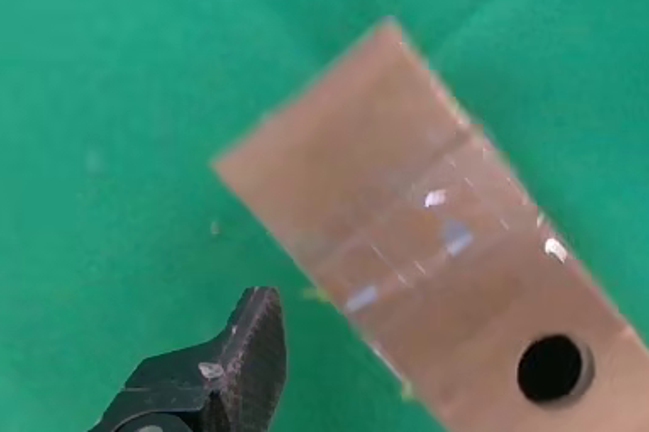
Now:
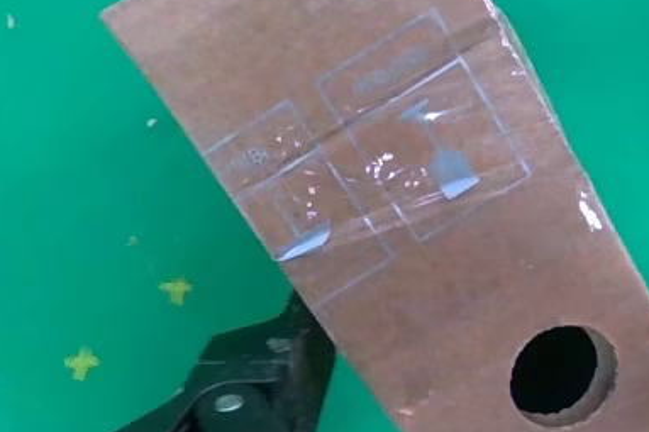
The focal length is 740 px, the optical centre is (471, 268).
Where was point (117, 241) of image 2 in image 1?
[197, 326]
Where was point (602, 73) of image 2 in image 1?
[589, 131]
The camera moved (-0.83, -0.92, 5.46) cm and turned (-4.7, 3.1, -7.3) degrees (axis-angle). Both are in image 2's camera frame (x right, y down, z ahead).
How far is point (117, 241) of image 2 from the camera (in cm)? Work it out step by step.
In image 1: (197, 326)
Lens distortion: small
Corrected for the turn = (197, 326) rotated by (4.7, -3.1, 7.3) degrees = (150, 227)
Disparity in x = 150 − 117 = 33 px
Pixels from centre = 150 − 471 = -321 px
Depth = (focal length × move right − pixels from centre × move ahead) ÷ disparity = (740 × (-0.83) − (-321) × 5.46) ÷ 33 = (-614.2 − (-1752.66)) ÷ 33 = 1138.46 ÷ 33 = 34.5 cm
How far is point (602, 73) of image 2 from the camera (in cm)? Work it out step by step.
In image 1: (589, 131)
Lens distortion: small
Corrected for the turn = (589, 131) rotated by (4.7, -3.1, 7.3) degrees = (571, 82)
Disparity in x = 571 − 602 = -31 px
Pixels from centre = 571 − 471 = 100 px
Depth = (focal length × move right − pixels from centre × move ahead) ÷ disparity = (740 × (-0.83) − 100 × 5.46) ÷ (-31) = (-614.2 − 546) ÷ (-31) = -1160.2 ÷ (-31) = 37.4 cm
